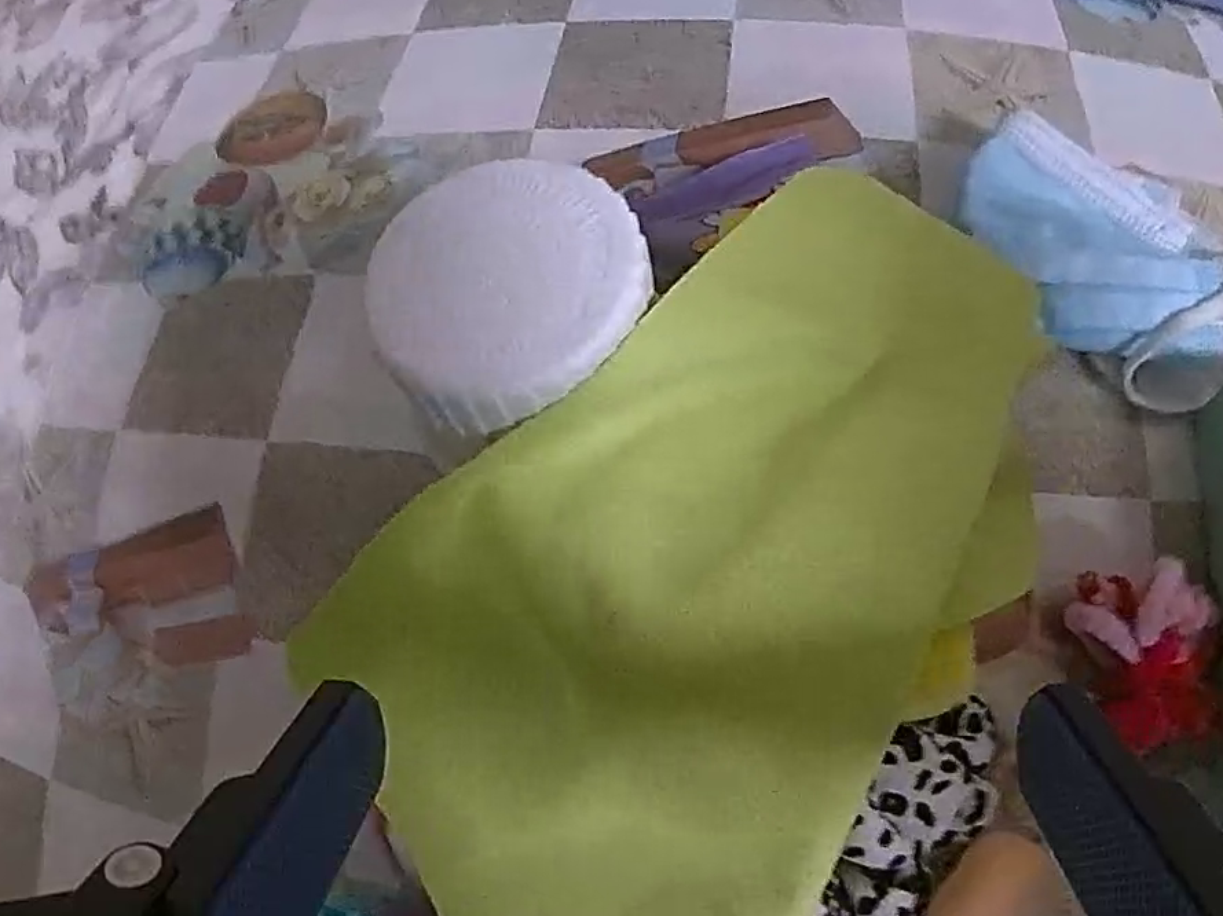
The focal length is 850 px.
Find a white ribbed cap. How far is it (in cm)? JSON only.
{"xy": [505, 285], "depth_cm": 13.4}
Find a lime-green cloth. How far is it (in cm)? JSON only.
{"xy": [698, 504], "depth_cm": 13.8}
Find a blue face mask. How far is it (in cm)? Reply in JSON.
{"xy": [1095, 244], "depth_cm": 22.0}
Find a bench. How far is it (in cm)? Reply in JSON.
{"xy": [1081, 24], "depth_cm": 28.6}
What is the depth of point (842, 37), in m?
0.286
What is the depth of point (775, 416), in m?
0.146
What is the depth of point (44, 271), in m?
0.277
